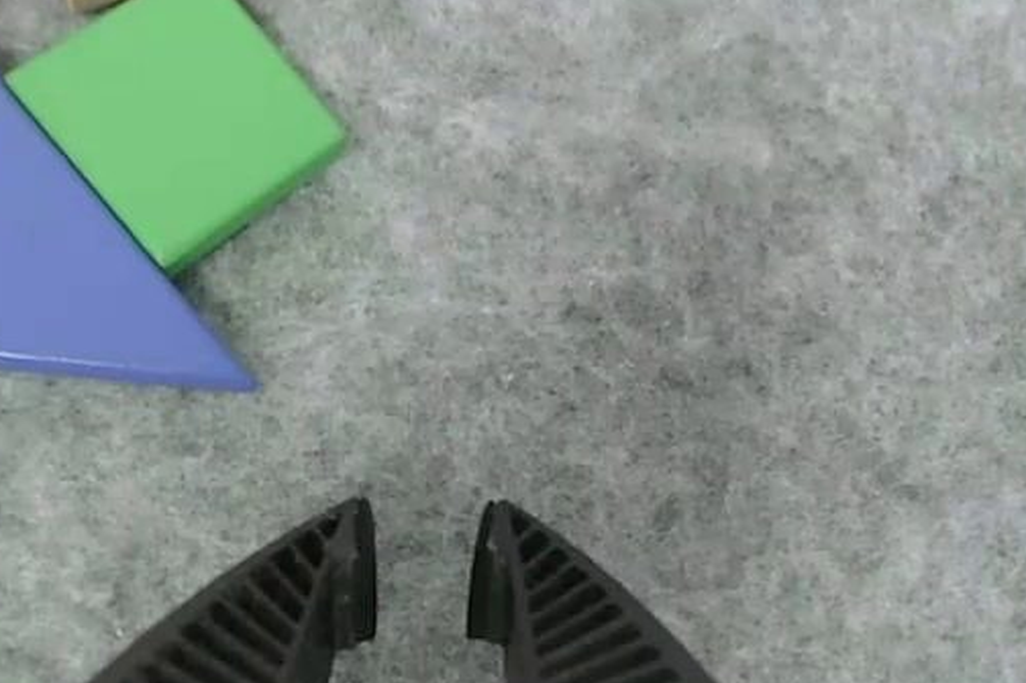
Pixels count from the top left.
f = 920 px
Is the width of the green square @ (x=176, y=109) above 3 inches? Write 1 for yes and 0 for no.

0

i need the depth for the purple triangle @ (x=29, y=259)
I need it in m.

Roughly 0.13 meters.

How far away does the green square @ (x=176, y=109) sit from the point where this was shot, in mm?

Roughly 137 millimeters.

